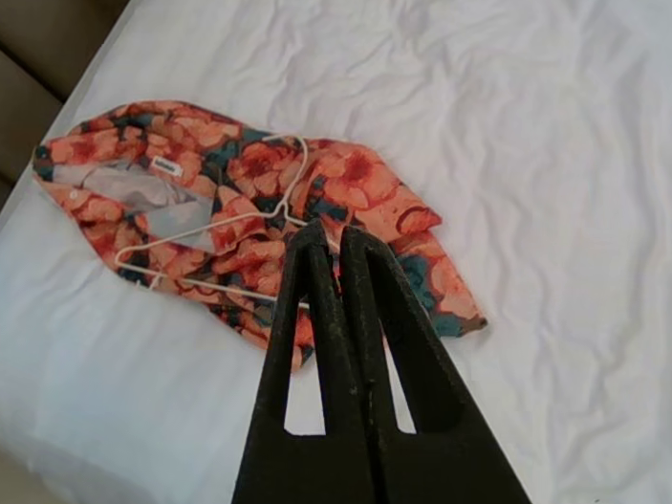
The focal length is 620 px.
* **the surface at x=209, y=386 camera depth (cm):** 74
* **nearest to cam (the surface at x=14, y=177|the surface at x=496, y=34):** surface at x=496, y=34
* **sensor-to-shirt seen at x=249, y=209 distance (cm):** 78
